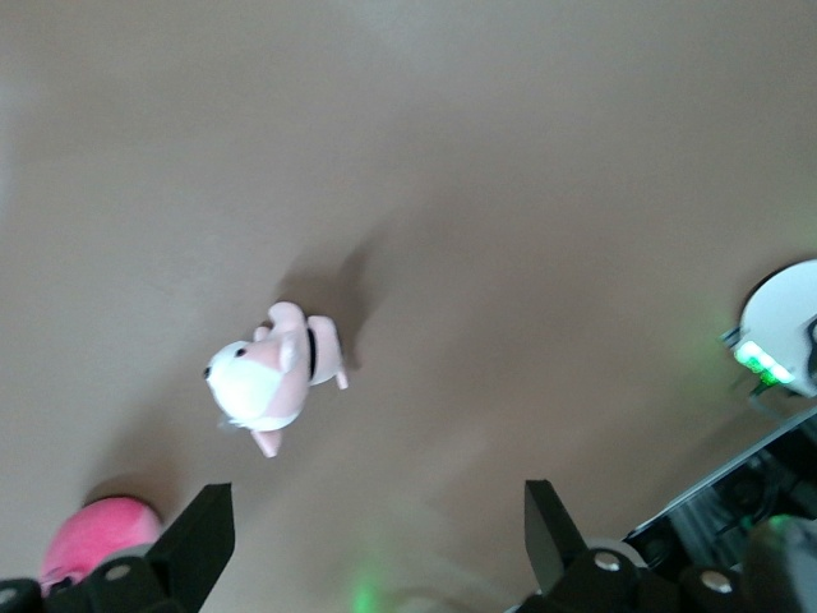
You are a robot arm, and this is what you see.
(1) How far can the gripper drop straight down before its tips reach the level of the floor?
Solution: 468 millimeters
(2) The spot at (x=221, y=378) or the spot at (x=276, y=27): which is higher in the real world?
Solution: the spot at (x=221, y=378)
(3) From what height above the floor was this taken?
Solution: 584 millimeters
